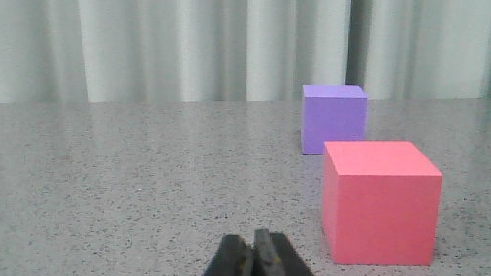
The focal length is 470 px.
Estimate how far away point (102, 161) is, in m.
0.466
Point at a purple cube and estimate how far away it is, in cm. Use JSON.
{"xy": [334, 108], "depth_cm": 46.6}
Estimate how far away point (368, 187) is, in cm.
27.7
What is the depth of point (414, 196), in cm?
27.8
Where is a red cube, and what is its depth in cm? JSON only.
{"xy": [381, 186], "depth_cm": 27.7}
